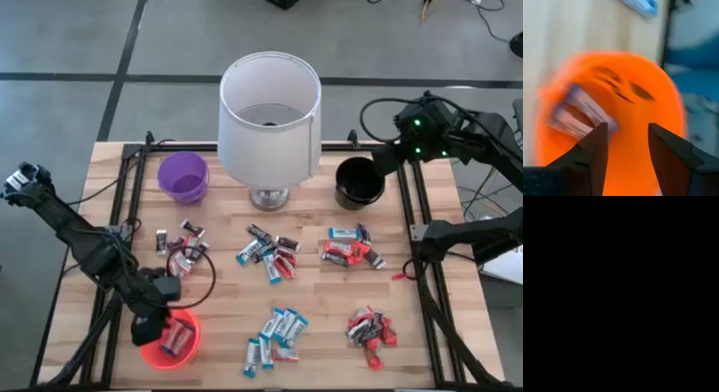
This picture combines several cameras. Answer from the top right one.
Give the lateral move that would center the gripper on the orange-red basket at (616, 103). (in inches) left by 0.2 inches
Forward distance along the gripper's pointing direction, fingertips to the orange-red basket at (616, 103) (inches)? roughly 5.6 inches
